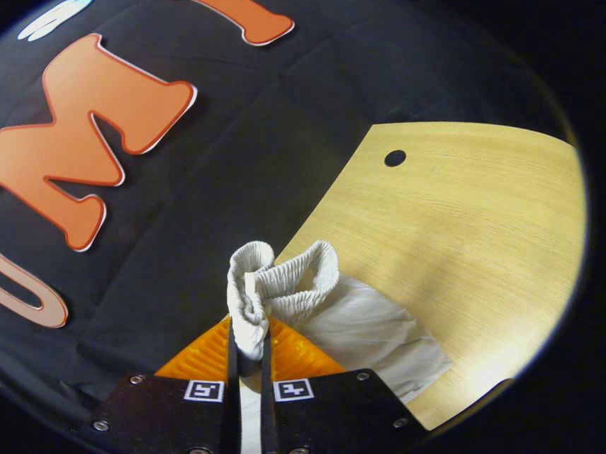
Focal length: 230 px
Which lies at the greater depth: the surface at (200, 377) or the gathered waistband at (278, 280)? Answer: I'd go with the gathered waistband at (278, 280).
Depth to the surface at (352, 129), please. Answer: About 52.6 centimeters.
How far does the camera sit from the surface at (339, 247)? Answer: That's 38.4 centimeters.
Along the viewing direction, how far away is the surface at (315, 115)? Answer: Depth: 44.8 centimeters.
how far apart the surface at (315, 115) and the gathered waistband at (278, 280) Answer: Approximately 44.5 centimeters.
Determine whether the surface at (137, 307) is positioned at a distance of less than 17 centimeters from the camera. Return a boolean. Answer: false
